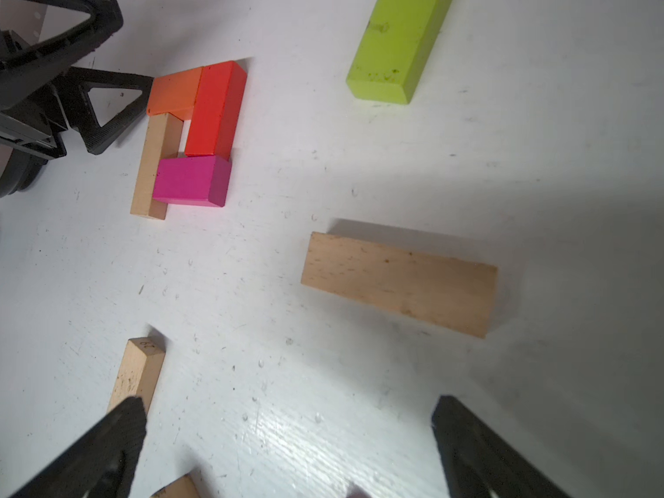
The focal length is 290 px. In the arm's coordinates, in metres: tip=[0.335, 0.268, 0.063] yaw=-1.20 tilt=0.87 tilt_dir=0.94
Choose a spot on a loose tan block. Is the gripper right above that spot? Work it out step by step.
Loose tan block: pixel (399, 285)
Where the gripper would land: (349, 385)
Error right in the picture ≈ 0.029 m
Error up in the picture ≈ 0.040 m
Picture right, in the arm's axes = (cos(yaw), sin(yaw)) = (cos(-1.20), sin(-1.20)) = (0.362, -0.932)
Picture up, in the arm's axes = (-sin(yaw), cos(yaw)) = (0.932, 0.362)
Move = error right × picture right + error up × picture up = 0.029 × (0.362, -0.932) + 0.040 × (0.932, 0.362) = (0.048, -0.013) m
Goal = tip + move = (0.335, 0.268) + (0.048, -0.013) = (0.383, 0.255) m
Distance to move = √(0.048² + (-0.013)²) = 0.050 m
Lined up (within 0.02 m)? 0.050 ≥ 0.02, so no
